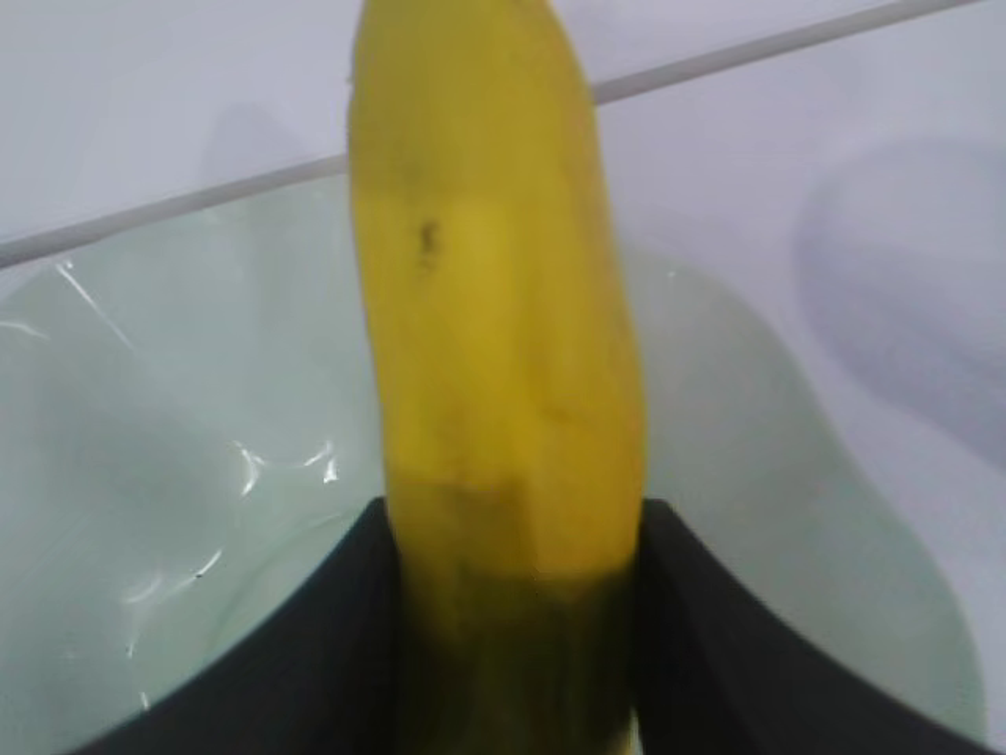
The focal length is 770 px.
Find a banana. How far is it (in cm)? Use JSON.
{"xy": [500, 329], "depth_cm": 9.3}
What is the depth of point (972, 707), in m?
0.179
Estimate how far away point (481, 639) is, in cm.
9.5
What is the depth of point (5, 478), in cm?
15.6
